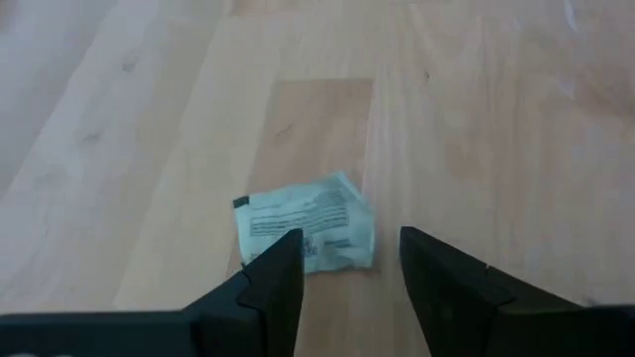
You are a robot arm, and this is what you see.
the pale green Stevia packet seen at x=309, y=227 left or right of hand - Left
the pale green Stevia packet seen at x=309, y=227 offset above or below gripper aim (wrist camera) - 0.4 cm up
